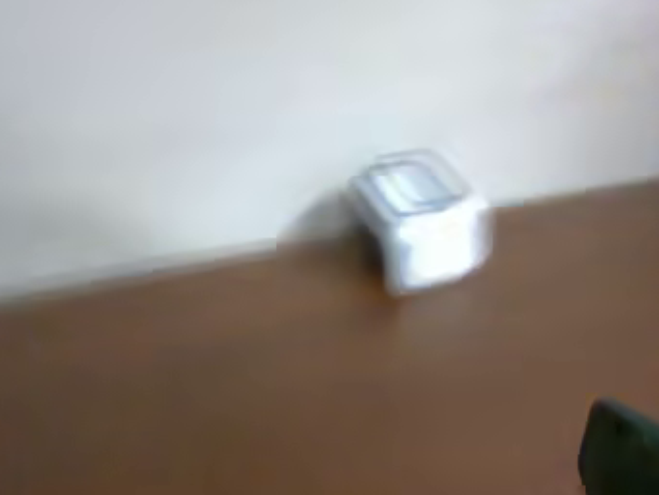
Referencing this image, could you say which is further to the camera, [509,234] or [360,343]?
[509,234]

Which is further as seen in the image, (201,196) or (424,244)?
(201,196)

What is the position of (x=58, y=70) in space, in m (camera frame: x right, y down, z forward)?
(-0.240, -0.156, 0.530)

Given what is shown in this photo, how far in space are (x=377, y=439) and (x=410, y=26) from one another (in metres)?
0.422

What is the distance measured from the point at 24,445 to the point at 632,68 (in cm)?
75.0

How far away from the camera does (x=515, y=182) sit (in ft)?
2.525

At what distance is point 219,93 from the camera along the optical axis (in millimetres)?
592

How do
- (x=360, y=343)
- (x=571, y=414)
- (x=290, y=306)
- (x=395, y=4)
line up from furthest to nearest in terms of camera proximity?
1. (x=395, y=4)
2. (x=290, y=306)
3. (x=360, y=343)
4. (x=571, y=414)

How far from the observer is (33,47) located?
20.29 inches

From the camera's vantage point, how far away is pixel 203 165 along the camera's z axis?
615 millimetres

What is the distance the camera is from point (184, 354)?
0.485 meters

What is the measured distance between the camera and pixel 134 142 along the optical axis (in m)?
0.581

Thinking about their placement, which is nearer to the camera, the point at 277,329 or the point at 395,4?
the point at 277,329

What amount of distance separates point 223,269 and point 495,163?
1.138 ft

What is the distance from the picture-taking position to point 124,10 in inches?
20.90

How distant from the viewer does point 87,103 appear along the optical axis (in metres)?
0.550

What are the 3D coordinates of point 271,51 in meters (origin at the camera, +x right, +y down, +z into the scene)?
(-0.057, -0.189, 0.593)

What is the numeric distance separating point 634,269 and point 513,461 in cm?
29.8

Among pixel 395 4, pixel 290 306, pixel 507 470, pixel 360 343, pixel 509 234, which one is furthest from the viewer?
pixel 509 234

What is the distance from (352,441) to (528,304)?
0.745 feet

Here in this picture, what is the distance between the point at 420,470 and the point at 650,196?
55.1cm

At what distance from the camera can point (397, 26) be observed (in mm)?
631

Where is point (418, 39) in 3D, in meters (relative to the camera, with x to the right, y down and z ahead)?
(0.090, -0.214, 0.646)
